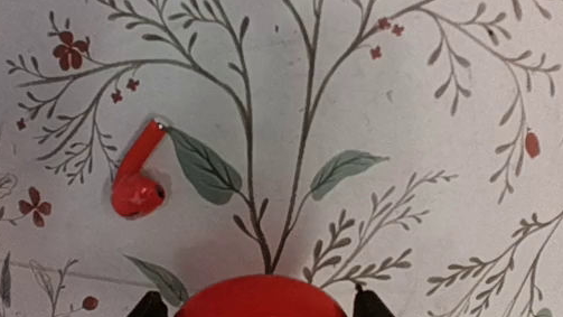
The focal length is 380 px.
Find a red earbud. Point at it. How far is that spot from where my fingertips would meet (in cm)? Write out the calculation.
Where the fingertips would meet: pixel (259, 310), depth ≈ 9.4 cm
Red earbud: pixel (139, 195), depth ≈ 10.6 cm
Forward = object depth − fingertip depth = 10.6 − 9.4 = 1.2 cm
Right of the fingertips ≈ -3.5 cm
Down from the fingertips ≈ -2.9 cm
Straight-line distance = √(forward² + right² + down²) = √(1.2² + (-3.5)² + (-2.9)²) = 4.7 cm
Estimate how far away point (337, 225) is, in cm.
12.0
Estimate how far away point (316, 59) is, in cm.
11.4
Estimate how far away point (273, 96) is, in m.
0.115
